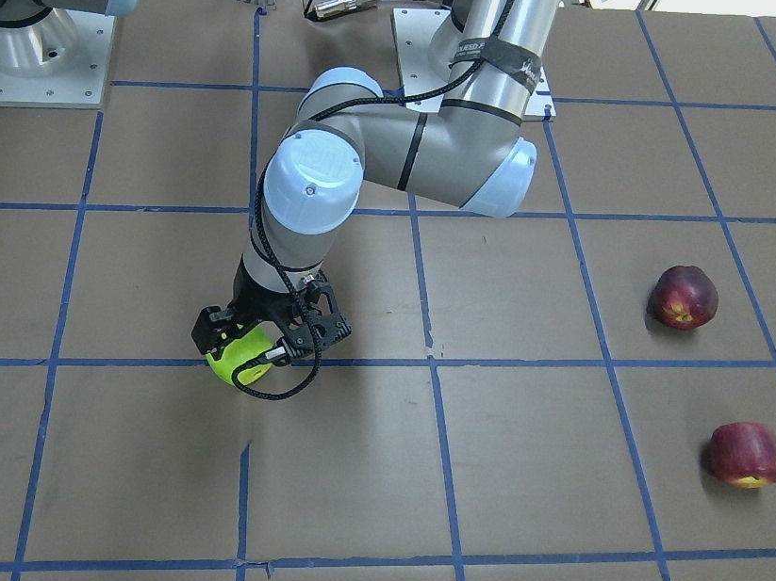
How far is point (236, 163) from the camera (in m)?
1.01
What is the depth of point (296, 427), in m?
0.81
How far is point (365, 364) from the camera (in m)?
0.86
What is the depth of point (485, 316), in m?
0.90
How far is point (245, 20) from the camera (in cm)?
116.3
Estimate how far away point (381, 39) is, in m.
1.16
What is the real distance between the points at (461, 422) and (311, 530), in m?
0.23
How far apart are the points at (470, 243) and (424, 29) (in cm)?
43.8
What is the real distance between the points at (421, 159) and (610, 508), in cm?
50.5
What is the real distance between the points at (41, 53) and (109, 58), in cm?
10.7
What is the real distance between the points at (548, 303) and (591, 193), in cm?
21.8
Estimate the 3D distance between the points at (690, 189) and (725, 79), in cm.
27.6
